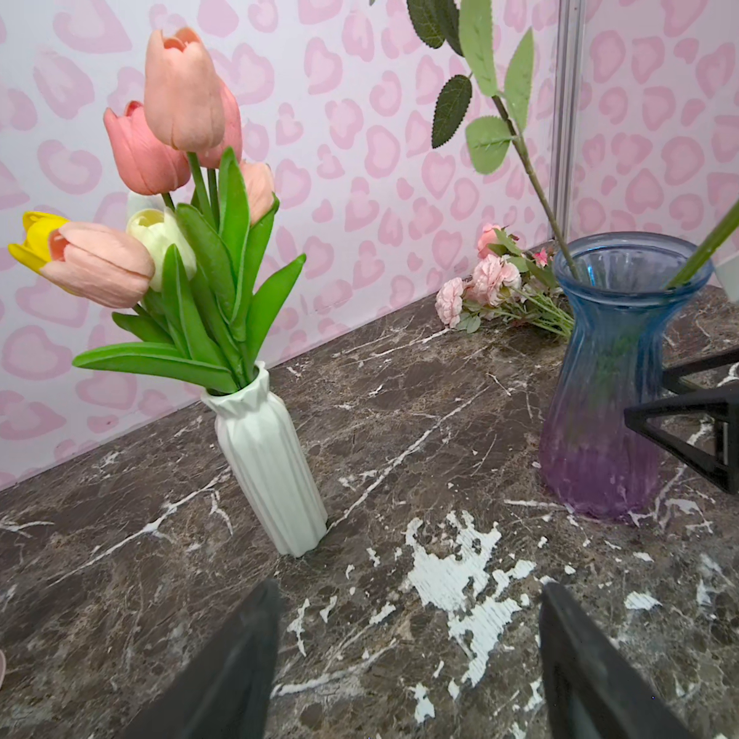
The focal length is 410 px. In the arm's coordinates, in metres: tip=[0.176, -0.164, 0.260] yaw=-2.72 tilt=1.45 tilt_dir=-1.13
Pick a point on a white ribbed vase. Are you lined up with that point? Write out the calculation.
White ribbed vase: pixel (271, 467)
Spot straight below the gripper: below the image
Error right in the image: about -0.128 m
Error up in the image: about 0.182 m
Image right, in the arm's axes = (cos(yaw), sin(yaw)) = (cos(-2.72), sin(-2.72)) = (-0.912, -0.409)
Image up, in the arm's axes = (-sin(yaw), cos(yaw)) = (0.409, -0.912)
Move = error right * image right + error up * image up = -0.128 * (-0.912, -0.409) + 0.182 * (0.409, -0.912) = (0.191, -0.114) m
Target = tip + move = (0.176, -0.164) + (0.191, -0.114) = (0.367, -0.278) m
Length of the move = sqrt(0.191^2 + (-0.114)^2) = 0.222 m
Lined up (within 0.02 m)? 0.222 >= 0.02, so no
